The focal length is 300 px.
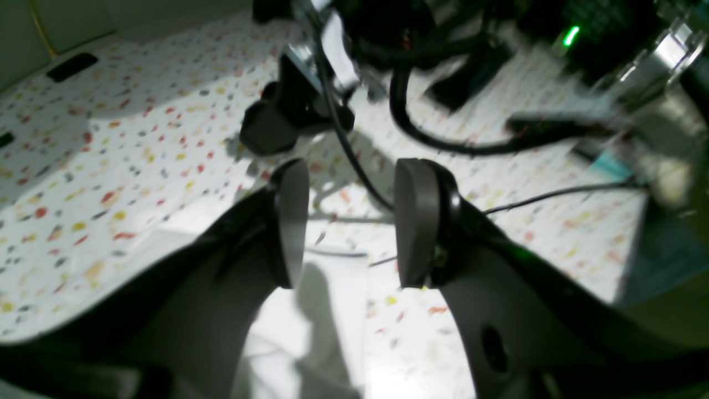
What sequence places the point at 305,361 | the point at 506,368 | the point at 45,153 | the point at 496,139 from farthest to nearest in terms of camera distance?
the point at 496,139 → the point at 45,153 → the point at 305,361 → the point at 506,368

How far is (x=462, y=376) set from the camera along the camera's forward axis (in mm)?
267

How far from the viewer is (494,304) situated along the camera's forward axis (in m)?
0.069

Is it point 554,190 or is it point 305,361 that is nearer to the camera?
point 305,361

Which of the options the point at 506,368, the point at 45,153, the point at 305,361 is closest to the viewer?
the point at 506,368

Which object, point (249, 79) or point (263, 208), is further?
point (249, 79)

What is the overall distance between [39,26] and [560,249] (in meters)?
0.808

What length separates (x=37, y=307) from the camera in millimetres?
261

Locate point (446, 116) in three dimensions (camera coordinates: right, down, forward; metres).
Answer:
(0.146, -0.146, 0.509)

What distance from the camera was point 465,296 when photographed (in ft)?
0.264

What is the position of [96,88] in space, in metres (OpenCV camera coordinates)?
(-0.382, -0.165, 0.429)

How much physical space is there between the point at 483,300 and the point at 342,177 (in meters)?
0.329

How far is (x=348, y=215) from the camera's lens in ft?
1.161

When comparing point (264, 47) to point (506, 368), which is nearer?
point (506, 368)

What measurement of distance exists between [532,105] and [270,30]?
51.3 centimetres

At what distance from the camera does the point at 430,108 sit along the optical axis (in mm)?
516

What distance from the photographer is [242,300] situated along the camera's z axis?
7.8 centimetres

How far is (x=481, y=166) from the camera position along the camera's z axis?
0.458 meters

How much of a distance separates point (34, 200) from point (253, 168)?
22.9 centimetres

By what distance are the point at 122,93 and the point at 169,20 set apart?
0.221 m

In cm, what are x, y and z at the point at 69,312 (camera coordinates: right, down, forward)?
(-25.8, 9.7, 26.2)

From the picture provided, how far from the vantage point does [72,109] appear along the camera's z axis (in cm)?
40.2

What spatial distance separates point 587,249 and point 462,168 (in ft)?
0.638
